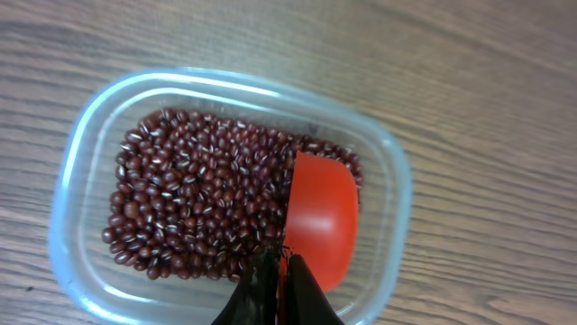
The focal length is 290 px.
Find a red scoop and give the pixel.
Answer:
[324, 215]

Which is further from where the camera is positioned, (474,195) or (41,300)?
(474,195)

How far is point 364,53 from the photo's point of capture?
21.8cm

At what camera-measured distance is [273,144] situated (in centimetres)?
17.2

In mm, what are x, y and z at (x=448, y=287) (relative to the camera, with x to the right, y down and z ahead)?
(130, 101, 233)

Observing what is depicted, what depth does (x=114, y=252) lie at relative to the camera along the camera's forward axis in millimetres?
145

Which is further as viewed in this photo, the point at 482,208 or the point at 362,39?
the point at 482,208

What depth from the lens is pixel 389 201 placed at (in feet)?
0.720

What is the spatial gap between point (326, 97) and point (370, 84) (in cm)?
3.6

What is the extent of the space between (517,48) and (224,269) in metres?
0.287

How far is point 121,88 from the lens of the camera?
0.120 metres

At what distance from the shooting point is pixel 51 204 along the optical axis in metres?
0.184

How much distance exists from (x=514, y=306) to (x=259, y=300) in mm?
283

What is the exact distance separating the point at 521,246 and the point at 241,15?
0.952ft

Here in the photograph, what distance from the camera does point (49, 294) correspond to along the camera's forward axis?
18.2cm

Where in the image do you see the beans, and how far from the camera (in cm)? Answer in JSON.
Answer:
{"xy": [190, 199], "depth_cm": 15.9}

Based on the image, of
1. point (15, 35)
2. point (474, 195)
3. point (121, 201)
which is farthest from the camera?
point (474, 195)

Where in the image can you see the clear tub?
(79,157)

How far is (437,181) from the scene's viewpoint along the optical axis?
0.754 ft

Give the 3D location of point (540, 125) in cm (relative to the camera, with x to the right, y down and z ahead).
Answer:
(21.6, -3.1, 24.7)
